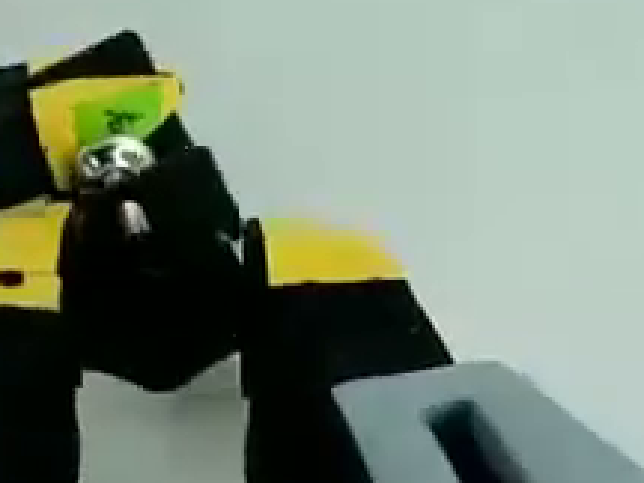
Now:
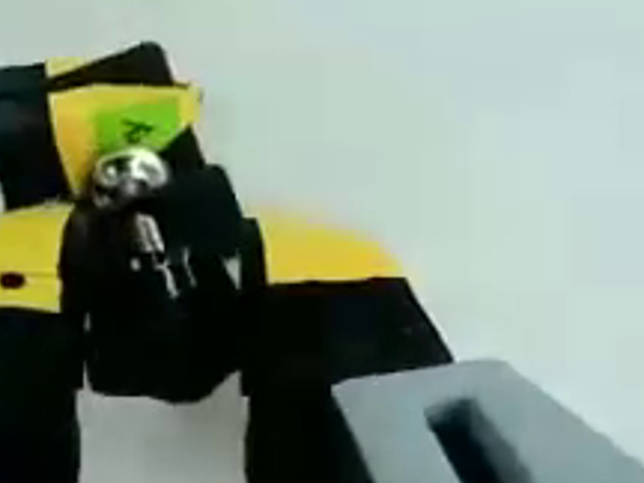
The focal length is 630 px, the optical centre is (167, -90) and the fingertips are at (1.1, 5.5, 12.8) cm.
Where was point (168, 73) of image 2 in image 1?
[148, 61]
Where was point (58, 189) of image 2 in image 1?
[44, 184]
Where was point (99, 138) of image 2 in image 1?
[82, 130]
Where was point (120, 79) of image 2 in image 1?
[100, 71]
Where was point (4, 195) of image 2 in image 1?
out of view
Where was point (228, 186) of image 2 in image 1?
[212, 165]
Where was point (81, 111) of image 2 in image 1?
[63, 105]
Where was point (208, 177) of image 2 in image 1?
[193, 158]
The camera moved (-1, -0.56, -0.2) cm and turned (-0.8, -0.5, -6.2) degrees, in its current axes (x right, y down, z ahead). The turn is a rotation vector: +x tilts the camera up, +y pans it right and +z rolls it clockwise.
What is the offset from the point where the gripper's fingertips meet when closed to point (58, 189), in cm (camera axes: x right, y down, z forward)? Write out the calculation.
Match in image 1: (44, 184)
Lens distortion: too large to triangulate
Estimated depth ~ 16.2 cm
Right of the camera ~ -3.1 cm
Down from the camera ~ 7.8 cm
Offset = (right, down, depth) - fingertips = (-3.1, 7.8, 16.2) - (1.1, 5.5, 12.8) = (-4.2, 2.3, 3.4) cm
Between the fingers? no
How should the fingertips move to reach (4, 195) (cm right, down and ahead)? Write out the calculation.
Match in image 1: out of view, so can't triangulate
Estimated depth ~ 15.4 cm
Right of the camera ~ -4.4 cm
Down from the camera ~ 7.7 cm
Offset = (right, down, depth) - fingertips = (-4.4, 7.7, 15.4) - (1.1, 5.5, 12.8) = (-5.5, 2.2, 2.6) cm
Between the fingers? no
